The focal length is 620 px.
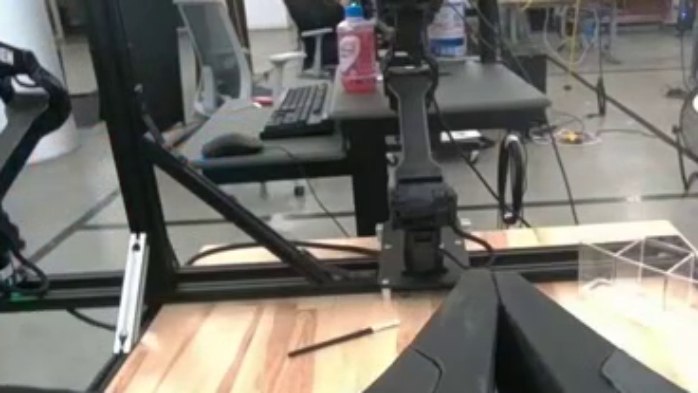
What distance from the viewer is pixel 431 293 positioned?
0.824 metres

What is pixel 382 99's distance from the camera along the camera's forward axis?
4.200 ft

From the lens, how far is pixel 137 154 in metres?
0.798

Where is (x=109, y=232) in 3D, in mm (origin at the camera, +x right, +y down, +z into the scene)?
(-1205, 181, 3322)

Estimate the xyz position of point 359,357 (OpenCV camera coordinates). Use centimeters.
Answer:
(1.4, 18.4, 71.0)

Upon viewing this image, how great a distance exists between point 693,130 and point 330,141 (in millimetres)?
2942

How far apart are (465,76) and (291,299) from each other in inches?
32.50

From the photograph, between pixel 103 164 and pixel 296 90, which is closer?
pixel 296 90

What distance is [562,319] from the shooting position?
0.268ft

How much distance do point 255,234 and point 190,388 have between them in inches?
8.39

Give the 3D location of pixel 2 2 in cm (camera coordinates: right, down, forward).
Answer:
(-207.9, -117.8, 399.9)

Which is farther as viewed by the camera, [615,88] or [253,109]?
[615,88]

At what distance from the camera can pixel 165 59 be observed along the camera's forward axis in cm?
397.1

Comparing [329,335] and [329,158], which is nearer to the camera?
[329,335]

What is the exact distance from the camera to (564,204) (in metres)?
3.126

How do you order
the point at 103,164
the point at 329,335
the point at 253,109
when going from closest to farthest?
the point at 329,335
the point at 253,109
the point at 103,164

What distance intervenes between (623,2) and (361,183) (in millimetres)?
4060

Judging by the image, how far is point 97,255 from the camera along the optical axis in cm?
307.0

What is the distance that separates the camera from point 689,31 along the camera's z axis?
14.266ft

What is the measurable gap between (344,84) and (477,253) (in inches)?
24.57

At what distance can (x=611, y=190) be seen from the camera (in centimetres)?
330.0

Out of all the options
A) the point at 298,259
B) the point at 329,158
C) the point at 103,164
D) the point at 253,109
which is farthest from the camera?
the point at 103,164

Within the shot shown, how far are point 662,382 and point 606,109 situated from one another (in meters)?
4.651
